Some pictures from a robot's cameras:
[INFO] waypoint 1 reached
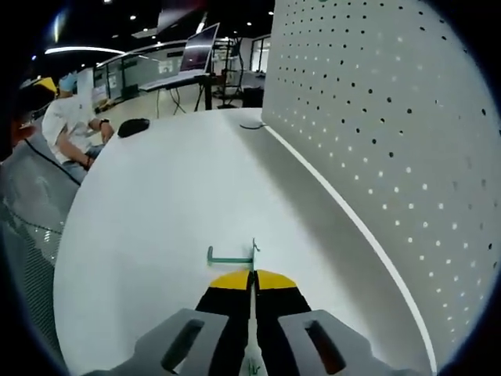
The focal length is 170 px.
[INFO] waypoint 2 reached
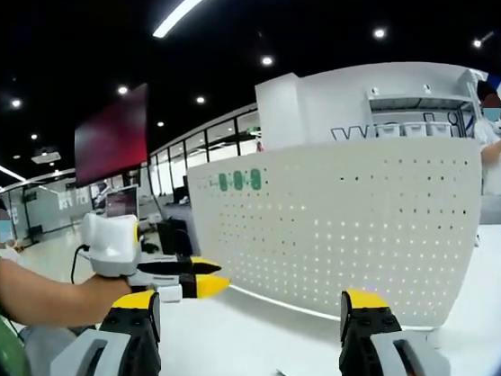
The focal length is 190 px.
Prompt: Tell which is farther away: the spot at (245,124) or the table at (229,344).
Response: spot at (245,124)

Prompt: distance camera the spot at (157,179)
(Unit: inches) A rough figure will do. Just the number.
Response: 210

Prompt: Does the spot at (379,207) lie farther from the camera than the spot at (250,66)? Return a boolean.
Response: false

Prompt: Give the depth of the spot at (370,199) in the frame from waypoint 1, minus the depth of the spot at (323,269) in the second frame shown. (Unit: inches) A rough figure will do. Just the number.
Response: -7

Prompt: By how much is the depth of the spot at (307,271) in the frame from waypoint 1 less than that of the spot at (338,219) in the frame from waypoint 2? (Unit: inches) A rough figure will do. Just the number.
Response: 6

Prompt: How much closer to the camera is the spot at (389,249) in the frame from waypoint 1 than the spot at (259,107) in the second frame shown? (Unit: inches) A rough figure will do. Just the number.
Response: 109

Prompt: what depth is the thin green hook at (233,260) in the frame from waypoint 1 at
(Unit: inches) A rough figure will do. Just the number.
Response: 6

